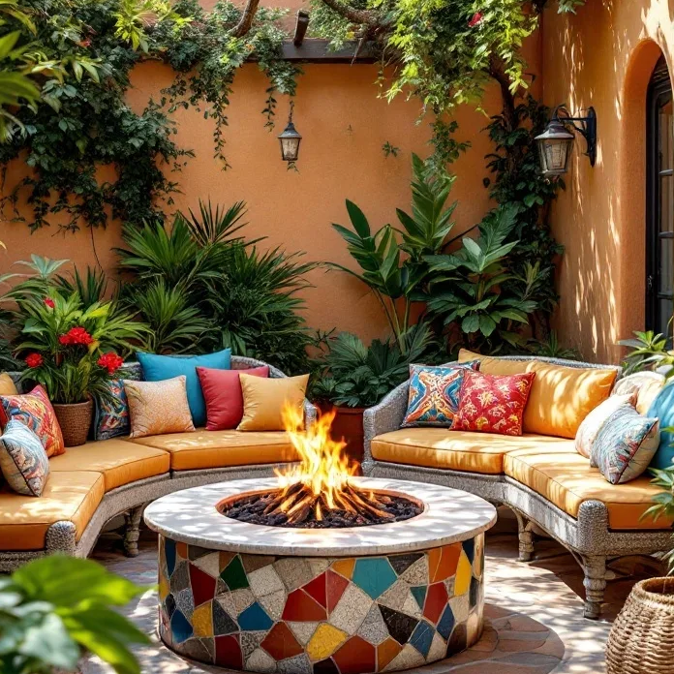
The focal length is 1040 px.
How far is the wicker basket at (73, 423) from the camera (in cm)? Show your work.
Edges: (73, 403), (73, 447)
True span ≈ 27.2 cm
Span in pixels = 447 - 403 = 44 px
Depth = focal length · true span / span in pixels = 1040 · 27.2 / 44 = 642.9 cm
